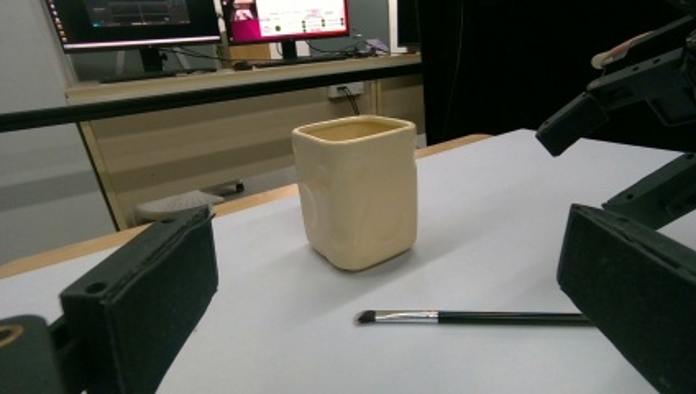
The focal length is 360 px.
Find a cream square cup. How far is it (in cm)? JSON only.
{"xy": [352, 151], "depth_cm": 24.4}
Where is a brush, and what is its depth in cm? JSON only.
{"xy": [368, 316], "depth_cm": 23.5}
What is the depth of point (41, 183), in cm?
111.8
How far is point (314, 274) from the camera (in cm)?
29.0
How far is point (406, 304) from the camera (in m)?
0.247
